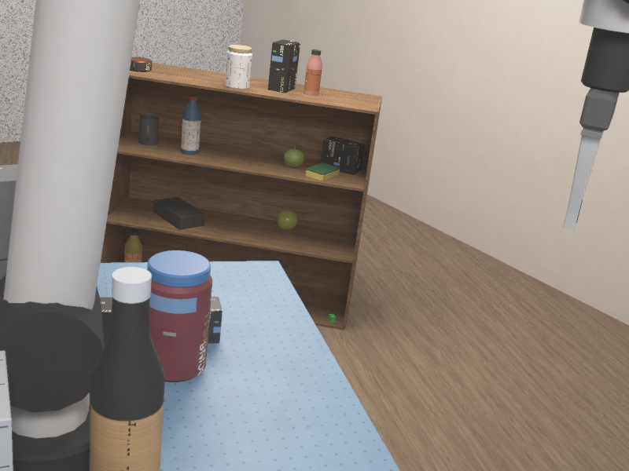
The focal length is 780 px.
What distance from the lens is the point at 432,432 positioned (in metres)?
2.220

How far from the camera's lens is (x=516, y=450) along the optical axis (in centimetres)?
218.9

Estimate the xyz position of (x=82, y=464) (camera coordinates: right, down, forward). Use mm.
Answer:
(-213, 211, 715)

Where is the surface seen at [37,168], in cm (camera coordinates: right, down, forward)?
(-22.3, -5.4, 62.4)

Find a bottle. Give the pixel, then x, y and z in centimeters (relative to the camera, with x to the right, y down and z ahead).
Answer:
[127, 383], at (-14.8, 11.7, 61.4)

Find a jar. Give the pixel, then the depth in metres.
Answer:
(180,312), 0.844 metres

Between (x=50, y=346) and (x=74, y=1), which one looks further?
(x=50, y=346)

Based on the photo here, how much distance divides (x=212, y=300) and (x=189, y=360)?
12.2 cm

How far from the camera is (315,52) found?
2.485 meters

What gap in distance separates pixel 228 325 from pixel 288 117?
5.875 ft

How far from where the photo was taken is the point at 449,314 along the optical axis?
2929 millimetres

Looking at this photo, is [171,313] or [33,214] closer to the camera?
[33,214]

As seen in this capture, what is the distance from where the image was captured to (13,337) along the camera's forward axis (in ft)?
2.132

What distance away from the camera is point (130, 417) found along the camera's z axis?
62.3 centimetres

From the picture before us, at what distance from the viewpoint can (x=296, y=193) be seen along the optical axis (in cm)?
282.8

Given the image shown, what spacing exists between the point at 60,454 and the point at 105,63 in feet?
1.150

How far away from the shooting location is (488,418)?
7.613ft

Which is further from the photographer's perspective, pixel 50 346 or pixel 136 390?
pixel 50 346

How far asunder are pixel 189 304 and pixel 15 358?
223 mm
